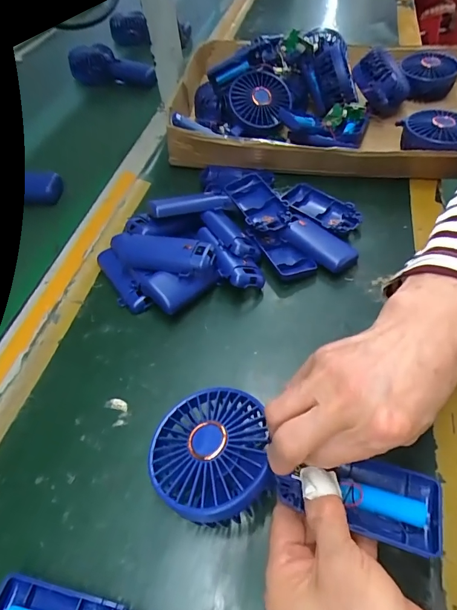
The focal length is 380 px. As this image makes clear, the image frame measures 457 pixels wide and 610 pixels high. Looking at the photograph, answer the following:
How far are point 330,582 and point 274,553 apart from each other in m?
0.04

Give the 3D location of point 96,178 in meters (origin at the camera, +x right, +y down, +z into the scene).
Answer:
(-0.285, -0.273, 0.816)

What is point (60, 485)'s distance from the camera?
288 millimetres

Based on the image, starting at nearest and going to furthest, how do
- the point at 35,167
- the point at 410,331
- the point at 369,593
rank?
the point at 369,593 → the point at 410,331 → the point at 35,167

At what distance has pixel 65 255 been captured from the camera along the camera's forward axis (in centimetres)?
43.5

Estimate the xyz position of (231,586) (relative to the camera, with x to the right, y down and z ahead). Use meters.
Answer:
(0.002, 0.180, 0.243)

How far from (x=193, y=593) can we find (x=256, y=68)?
2.002ft

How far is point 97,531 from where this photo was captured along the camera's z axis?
26.9cm

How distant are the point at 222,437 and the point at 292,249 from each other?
237mm

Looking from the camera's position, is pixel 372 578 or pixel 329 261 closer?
pixel 372 578

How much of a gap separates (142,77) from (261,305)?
0.64m

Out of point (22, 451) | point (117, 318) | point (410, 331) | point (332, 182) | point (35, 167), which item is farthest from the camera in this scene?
point (35, 167)

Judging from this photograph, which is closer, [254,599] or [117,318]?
[254,599]

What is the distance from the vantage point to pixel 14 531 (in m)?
0.27

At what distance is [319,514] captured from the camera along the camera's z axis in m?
0.20

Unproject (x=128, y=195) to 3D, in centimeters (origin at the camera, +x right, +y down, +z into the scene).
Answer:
(-13.2, -14.4, 49.9)

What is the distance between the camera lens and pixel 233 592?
24.1 centimetres

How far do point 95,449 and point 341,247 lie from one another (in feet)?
1.01

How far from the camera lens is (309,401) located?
211 mm

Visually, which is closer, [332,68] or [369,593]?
[369,593]

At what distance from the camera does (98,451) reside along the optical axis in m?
0.30

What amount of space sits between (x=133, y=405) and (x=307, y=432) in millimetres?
176

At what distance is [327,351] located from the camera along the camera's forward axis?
223 mm
